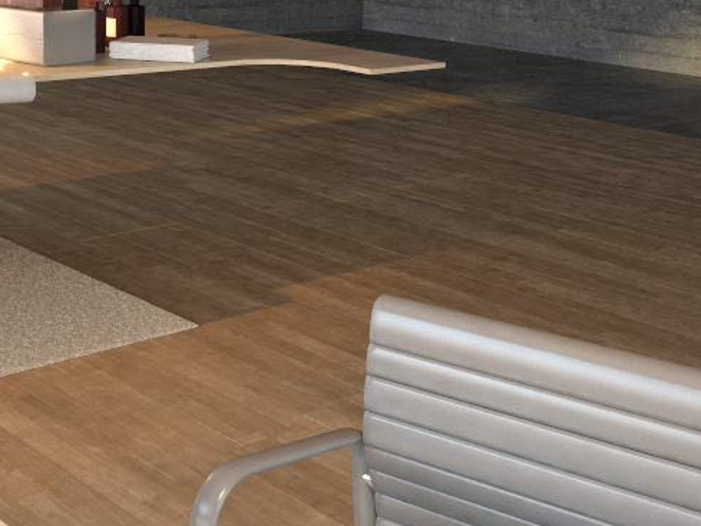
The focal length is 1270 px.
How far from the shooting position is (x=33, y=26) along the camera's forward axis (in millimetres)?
4105

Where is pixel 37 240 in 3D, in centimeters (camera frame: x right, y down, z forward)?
(-118, -9, 484)

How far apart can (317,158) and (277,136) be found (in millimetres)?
601

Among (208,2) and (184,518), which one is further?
(208,2)

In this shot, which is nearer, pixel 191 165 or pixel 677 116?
pixel 191 165

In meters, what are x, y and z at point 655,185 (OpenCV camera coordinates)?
(1.47, -0.37, 6.08)

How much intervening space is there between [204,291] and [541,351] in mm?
2996

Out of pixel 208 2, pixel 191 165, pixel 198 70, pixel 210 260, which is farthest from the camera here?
pixel 208 2

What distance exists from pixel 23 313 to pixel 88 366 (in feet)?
1.64

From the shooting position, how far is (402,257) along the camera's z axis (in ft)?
15.6

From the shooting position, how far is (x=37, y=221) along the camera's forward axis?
5.11 metres

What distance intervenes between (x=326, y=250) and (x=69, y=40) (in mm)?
1268

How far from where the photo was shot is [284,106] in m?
7.95

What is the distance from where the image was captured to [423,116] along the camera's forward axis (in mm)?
7751

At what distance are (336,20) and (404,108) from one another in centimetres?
545

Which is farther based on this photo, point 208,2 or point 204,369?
point 208,2

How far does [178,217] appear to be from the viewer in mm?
5234

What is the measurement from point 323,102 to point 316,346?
4514mm

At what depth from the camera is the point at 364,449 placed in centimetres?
154

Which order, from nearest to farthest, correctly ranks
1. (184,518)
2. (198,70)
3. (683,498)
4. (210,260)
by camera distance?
(683,498), (184,518), (210,260), (198,70)

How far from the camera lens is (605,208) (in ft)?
18.4

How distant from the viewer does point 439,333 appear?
4.78 ft

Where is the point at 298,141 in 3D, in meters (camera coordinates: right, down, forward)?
(-0.28, -0.66, 6.88)
